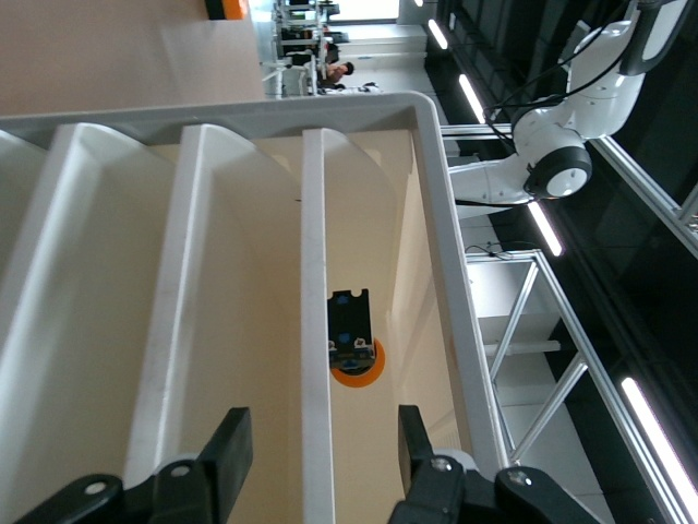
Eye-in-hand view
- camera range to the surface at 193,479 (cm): 10.9
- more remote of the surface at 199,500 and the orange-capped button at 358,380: orange-capped button at 358,380
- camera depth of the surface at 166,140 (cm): 24.6
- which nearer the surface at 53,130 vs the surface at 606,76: surface at 53,130
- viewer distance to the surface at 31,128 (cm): 24.0
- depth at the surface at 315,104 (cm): 24.2
